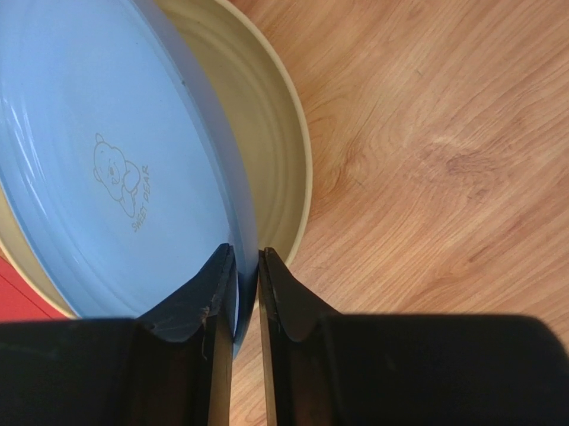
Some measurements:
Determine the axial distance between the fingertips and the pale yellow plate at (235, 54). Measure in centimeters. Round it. It's 10 cm.
